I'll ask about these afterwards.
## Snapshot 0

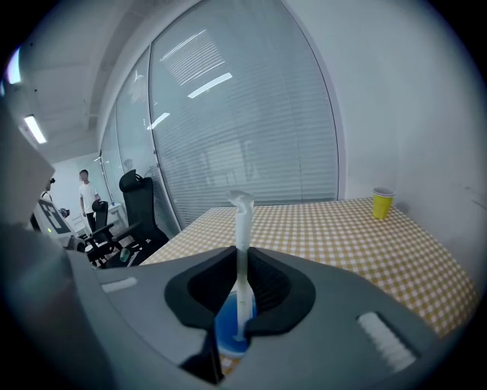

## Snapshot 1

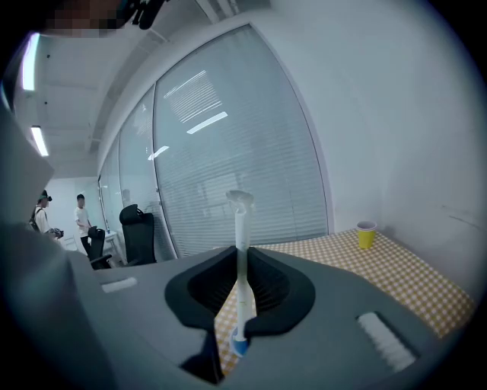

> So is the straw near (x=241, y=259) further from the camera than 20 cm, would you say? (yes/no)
no
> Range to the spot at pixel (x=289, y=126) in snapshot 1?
Approximately 46.7 cm.
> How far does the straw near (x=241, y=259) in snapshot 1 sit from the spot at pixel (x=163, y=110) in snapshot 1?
Looks like 117.9 cm.
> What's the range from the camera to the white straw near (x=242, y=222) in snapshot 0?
Roughly 10.7 cm from the viewpoint.
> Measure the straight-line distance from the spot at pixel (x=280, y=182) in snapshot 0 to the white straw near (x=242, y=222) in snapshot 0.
About 41.7 cm.
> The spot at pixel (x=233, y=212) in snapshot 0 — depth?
Looks like 49.8 cm.
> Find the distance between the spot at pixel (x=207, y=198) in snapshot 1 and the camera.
It's 65.1 cm away.
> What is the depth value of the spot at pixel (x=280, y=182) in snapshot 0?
Roughly 48.5 cm from the viewpoint.
